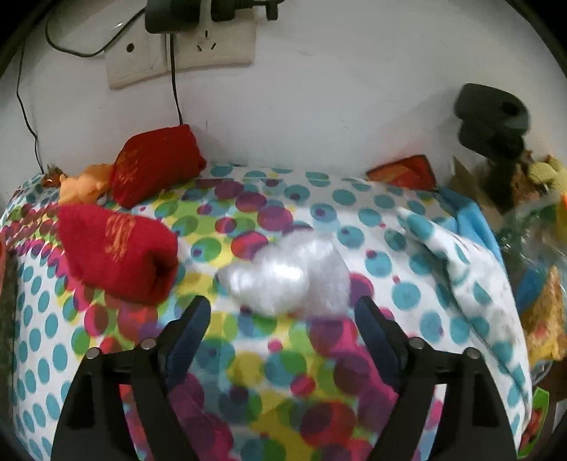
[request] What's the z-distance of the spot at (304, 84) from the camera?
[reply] about 163 millimetres
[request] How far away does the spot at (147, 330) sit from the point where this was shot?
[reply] about 118 millimetres
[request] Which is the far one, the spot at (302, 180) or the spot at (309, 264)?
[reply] the spot at (302, 180)
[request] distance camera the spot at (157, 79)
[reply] about 151 millimetres
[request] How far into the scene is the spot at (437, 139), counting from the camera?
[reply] about 183 millimetres
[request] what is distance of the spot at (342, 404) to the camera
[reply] about 97 millimetres
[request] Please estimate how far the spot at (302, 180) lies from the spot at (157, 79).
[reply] about 196 millimetres
